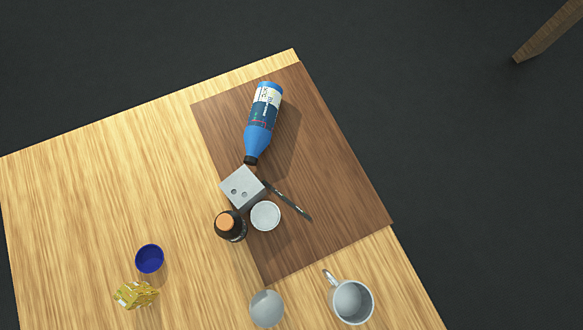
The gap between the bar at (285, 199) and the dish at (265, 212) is 2 cm.
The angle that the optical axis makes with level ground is 71°.
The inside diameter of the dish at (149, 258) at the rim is 5 cm.
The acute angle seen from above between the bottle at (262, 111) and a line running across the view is 78°.
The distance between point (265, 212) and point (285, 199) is 5 cm.
